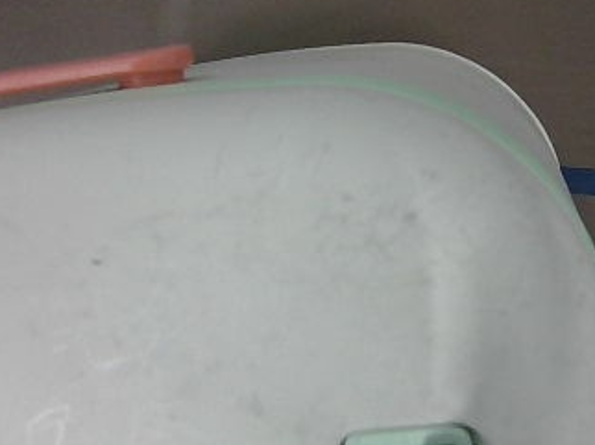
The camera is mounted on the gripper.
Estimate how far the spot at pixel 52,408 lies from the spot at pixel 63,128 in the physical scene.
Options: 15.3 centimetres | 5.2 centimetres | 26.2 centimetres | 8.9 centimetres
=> 5.2 centimetres
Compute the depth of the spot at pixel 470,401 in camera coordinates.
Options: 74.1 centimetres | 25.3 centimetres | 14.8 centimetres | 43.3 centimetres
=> 14.8 centimetres
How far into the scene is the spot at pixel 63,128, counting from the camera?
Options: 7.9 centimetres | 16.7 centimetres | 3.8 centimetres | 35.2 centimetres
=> 16.7 centimetres
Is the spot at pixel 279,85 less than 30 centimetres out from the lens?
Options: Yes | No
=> Yes
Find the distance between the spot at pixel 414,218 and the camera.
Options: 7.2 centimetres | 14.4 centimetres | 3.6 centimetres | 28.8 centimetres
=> 14.4 centimetres
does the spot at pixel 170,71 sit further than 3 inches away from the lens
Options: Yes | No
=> Yes
